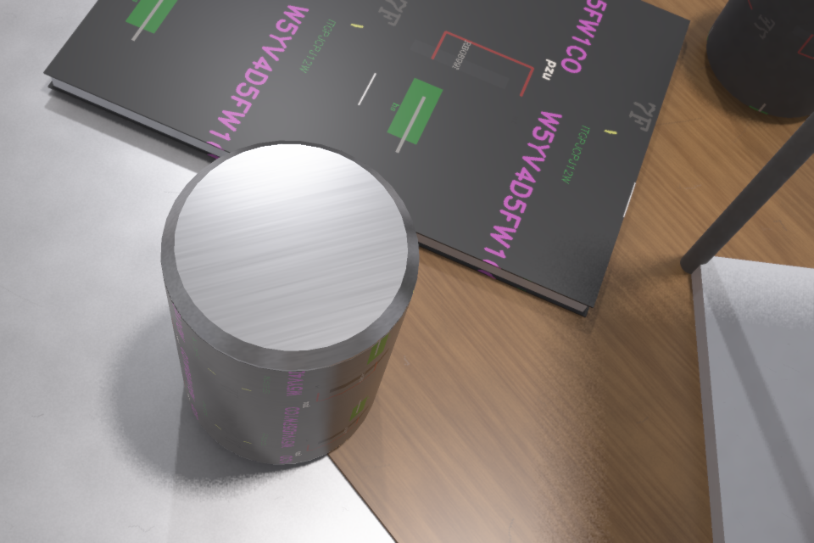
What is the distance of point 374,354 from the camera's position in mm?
275

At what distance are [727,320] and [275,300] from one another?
217 millimetres

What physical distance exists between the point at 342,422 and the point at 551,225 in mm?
134

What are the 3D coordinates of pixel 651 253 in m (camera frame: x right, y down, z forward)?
(0.107, -0.008, 0.416)

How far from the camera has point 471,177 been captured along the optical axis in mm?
407

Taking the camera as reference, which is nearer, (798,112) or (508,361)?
(508,361)

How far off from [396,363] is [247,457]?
7.0cm

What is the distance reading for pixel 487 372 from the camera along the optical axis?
0.381 m

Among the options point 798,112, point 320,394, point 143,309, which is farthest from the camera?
point 798,112

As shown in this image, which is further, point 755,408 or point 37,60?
point 37,60

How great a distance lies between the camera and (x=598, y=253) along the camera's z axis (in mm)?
400

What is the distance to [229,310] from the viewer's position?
25.9 centimetres

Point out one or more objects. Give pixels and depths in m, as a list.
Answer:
- book (418, 102): 0.420 m

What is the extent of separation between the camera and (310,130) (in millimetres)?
406

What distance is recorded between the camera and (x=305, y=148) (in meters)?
0.285

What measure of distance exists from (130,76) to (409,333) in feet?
0.530

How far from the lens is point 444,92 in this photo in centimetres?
42.5

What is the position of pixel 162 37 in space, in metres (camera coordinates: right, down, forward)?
(-0.107, -0.102, 0.415)
